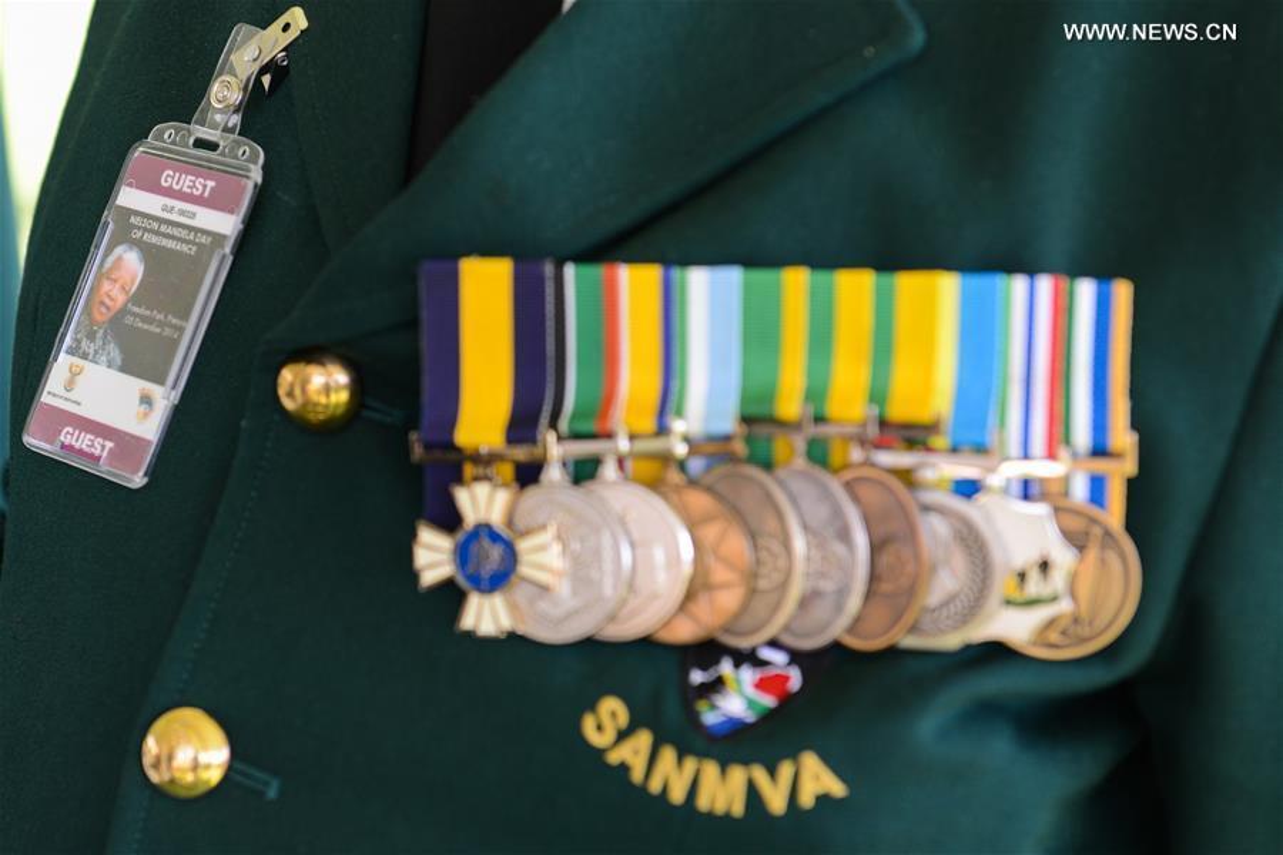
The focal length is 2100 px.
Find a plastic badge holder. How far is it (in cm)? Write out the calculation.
Location: (156, 277)
Edge pixels: (74, 465), (297, 7)
Apparent size = sqrt((297 - 74)^2 + (465 - 7)^2) = 509 px
Actual size: about 12.6 cm
Depth = focal length * actual size / apparent size = 2100 * 12.6 / 509 = 52.0 cm
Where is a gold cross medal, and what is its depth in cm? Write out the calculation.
Location: (486, 557)
Edge pixels: (461, 485), (512, 629)
Apparent size = sqrt((512 - 461)^2 + (629 - 485)^2) = 153 px
Actual size: about 3.3 cm
Depth = focal length * actual size / apparent size = 2100 * 3.3 / 153 = 45.3 cm
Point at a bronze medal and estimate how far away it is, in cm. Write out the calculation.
Location: (887, 559)
Edge pixels: (883, 470), (890, 646)
Apparent size = sqrt((890 - 883)^2 + (646 - 470)^2) = 176 px
Actual size: about 3.8 cm
Depth = focal length * actual size / apparent size = 2100 * 3.8 / 176 = 45.3 cm
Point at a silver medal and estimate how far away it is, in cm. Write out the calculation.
Location: (826, 556)
Edge pixels: (821, 469), (830, 643)
Apparent size = sqrt((830 - 821)^2 + (643 - 469)^2) = 174 px
Actual size: about 3.8 cm
Depth = focal length * actual size / apparent size = 2100 * 3.8 / 174 = 45.9 cm
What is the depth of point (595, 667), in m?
0.470
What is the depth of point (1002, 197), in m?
0.465
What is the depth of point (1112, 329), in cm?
45.6
